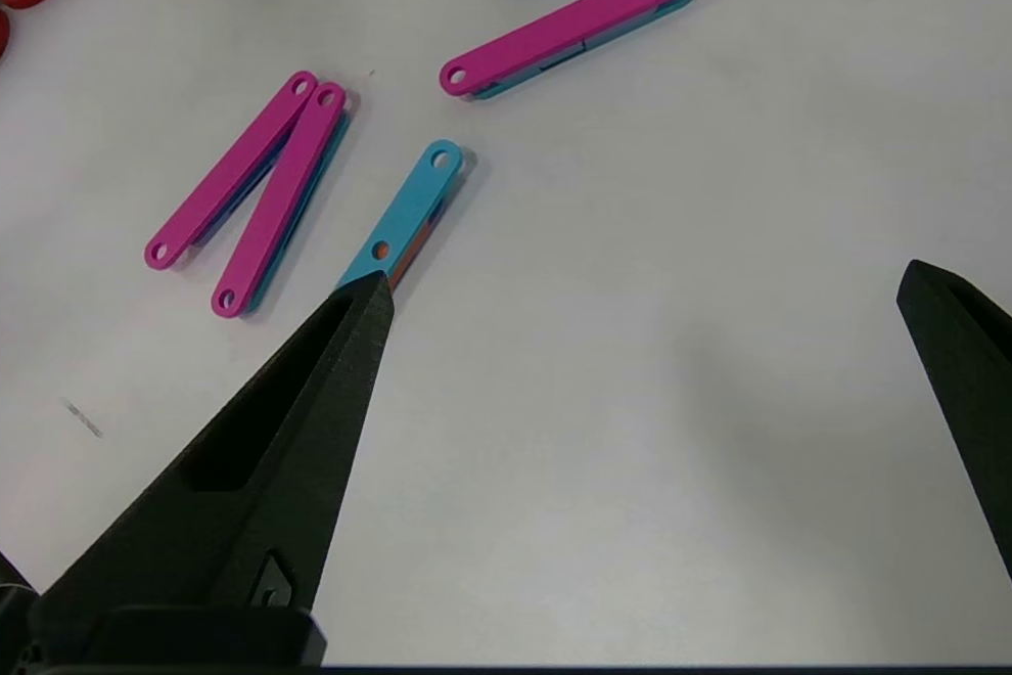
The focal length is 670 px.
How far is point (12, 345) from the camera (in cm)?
36.8
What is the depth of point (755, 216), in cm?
27.0
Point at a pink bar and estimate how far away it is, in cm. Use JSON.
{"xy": [301, 154], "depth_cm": 33.0}
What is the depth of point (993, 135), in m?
0.254
